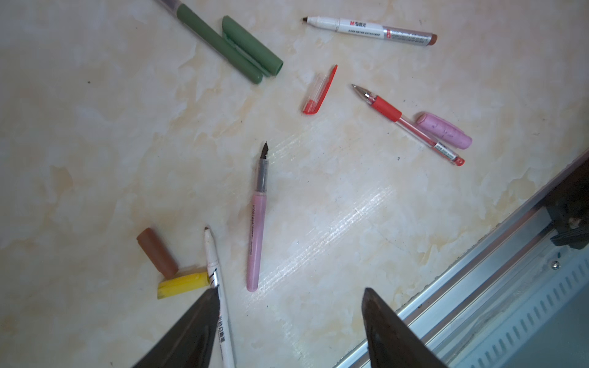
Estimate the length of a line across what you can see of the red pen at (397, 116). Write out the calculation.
True span ≈ 14.0 cm
Edges: (352, 84), (463, 164)
Span in the image = √((463 - 352)² + (164 - 84)²) = 137 px
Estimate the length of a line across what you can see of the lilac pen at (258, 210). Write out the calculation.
True span ≈ 12.4 cm
Edges: (252, 291), (263, 145)
Span in the image = √((263 - 252)² + (291 - 145)²) = 146 px
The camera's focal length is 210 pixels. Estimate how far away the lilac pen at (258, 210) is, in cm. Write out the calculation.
Depth = focal length · true span / span in the image = 210 · 12.4 / 146 = 17.8 cm
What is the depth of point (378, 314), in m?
0.077
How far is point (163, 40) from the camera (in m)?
0.172
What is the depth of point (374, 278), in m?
0.208
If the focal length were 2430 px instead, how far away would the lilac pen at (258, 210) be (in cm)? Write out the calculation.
Depth = focal length · true span / span in the image = 2430 · 12.4 / 146 = 206.4 cm
